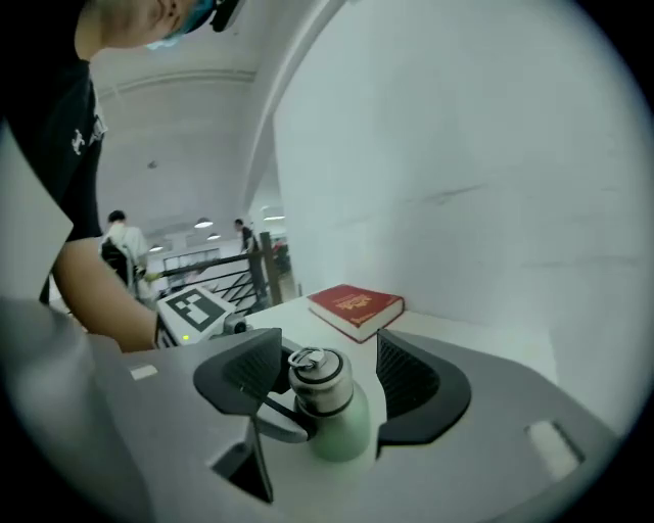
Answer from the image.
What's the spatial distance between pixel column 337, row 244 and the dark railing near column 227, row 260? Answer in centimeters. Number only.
201.0
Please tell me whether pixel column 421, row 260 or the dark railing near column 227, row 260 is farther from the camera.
dark railing near column 227, row 260
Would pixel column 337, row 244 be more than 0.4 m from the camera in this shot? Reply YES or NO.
YES.
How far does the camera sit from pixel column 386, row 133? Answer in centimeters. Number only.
33.3
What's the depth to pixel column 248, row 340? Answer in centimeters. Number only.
6.7
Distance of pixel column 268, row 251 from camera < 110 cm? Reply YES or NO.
NO.
